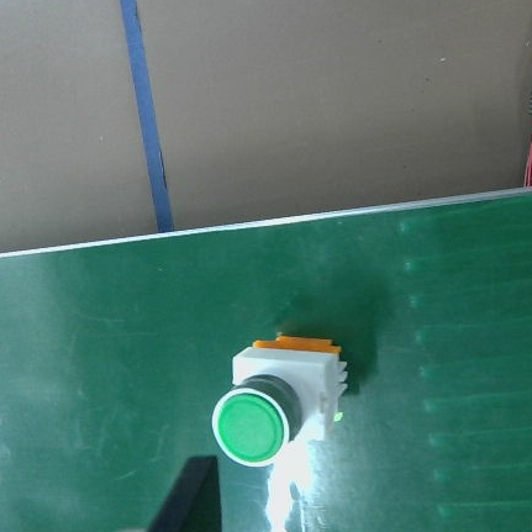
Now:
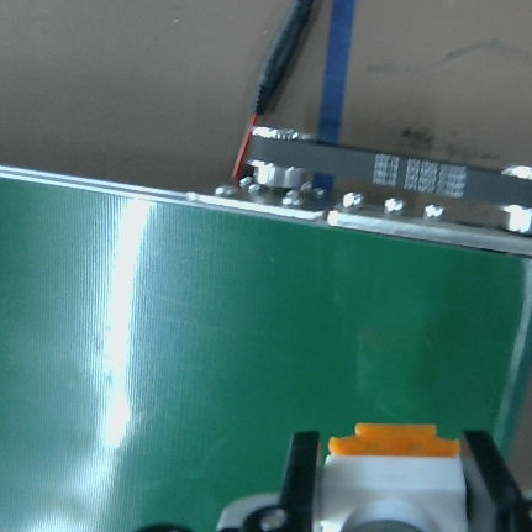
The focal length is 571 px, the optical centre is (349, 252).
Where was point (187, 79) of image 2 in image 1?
[462, 106]
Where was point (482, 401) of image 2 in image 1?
out of view
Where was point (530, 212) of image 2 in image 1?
out of view
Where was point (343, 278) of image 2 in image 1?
out of view
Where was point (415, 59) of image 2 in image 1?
out of view
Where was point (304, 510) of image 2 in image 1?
on the gripper
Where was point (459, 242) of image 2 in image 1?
out of view
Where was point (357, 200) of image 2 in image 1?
out of view
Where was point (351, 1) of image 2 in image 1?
out of view
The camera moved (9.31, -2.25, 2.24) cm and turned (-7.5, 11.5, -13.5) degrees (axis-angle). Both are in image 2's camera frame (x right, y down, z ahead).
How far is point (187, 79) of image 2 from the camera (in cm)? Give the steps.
In image 1: (462, 106)
Lens distortion: small
With the camera's turn undone = (462, 106) rotated by (7.5, -11.5, 13.5) degrees = (389, 46)
Disparity in x = 389 - 187 = 202 px
Pixels from centre = 389 - 349 = 40 px
Depth = (focal length * move right - pixels from centre * move ahead) / disparity = (571 * 9.31 - 40 * 2.24) / 202 = (5316.01 - 89.6) / 202 = 5226.41 / 202 = 25.9 cm
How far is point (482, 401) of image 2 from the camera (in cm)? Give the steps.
In image 1: out of view, so can't triangulate
Estimated depth: about 20.6 cm
